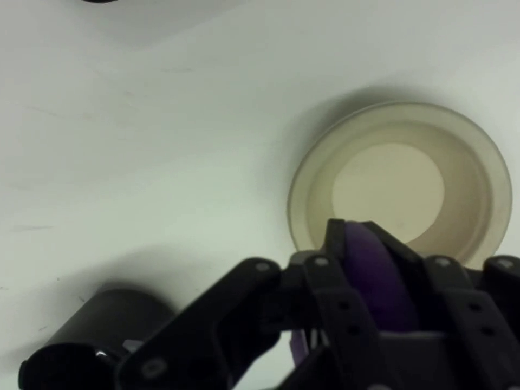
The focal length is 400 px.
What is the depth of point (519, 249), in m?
0.334
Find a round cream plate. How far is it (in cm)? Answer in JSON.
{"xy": [402, 169], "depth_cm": 31.0}
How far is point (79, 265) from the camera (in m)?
0.362
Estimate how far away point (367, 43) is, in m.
0.285
